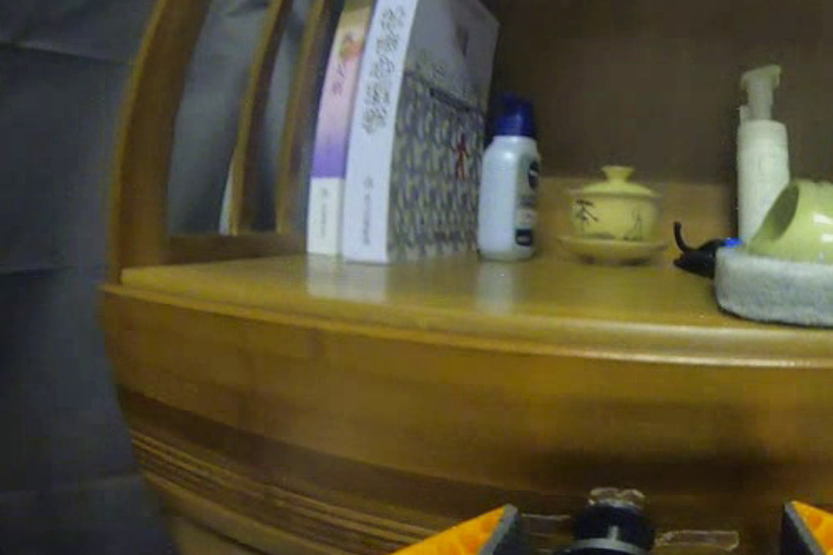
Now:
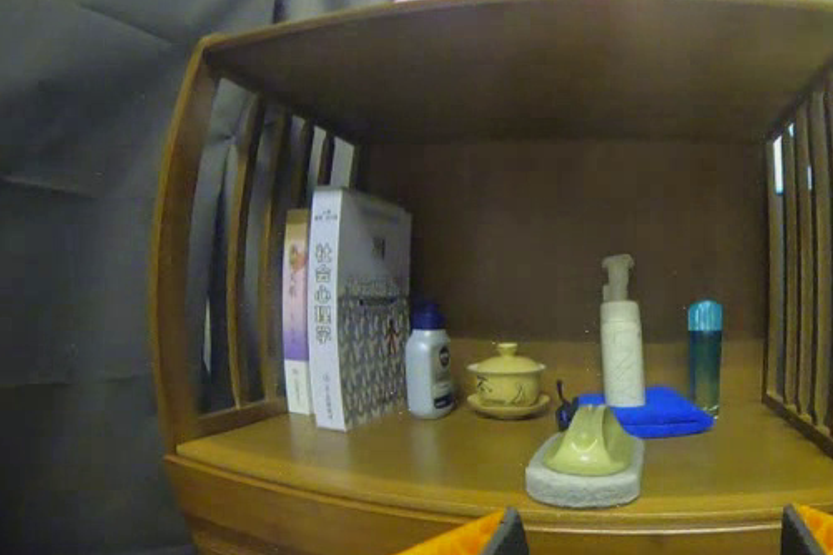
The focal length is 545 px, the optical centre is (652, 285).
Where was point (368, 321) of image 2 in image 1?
[436, 121]
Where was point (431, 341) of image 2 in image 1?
[518, 151]
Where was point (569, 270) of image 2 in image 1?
[686, 109]
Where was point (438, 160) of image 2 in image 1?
out of view
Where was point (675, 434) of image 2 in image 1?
out of view
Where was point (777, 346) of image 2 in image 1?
out of view
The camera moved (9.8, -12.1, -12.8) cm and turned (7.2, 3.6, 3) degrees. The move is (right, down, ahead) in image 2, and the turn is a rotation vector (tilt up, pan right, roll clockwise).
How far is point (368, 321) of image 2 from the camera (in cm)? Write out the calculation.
In image 1: (436, 121)
Lens distortion: too large to triangulate
Estimated depth ≈ 49.2 cm
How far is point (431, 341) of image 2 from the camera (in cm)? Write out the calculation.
In image 1: (518, 151)
Lens distortion: too large to triangulate
Estimated depth ≈ 51.5 cm
